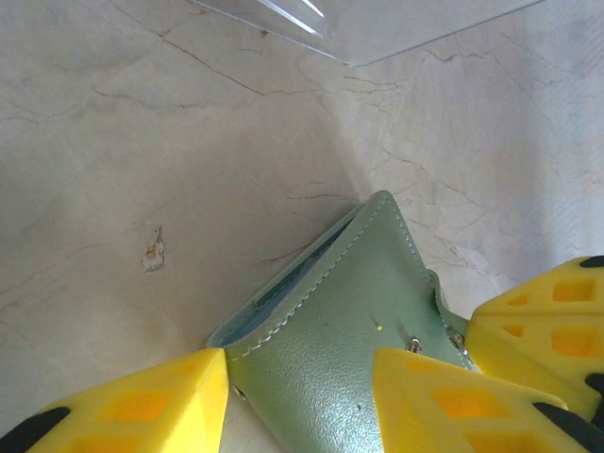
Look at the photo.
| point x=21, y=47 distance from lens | 7.2 cm |
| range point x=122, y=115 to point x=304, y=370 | 7.8 cm |
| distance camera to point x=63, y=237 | 7.9 cm |
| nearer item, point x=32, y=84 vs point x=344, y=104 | point x=32, y=84 |
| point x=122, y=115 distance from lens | 8.5 cm |
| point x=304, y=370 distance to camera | 10.0 cm |
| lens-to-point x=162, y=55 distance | 9.0 cm |
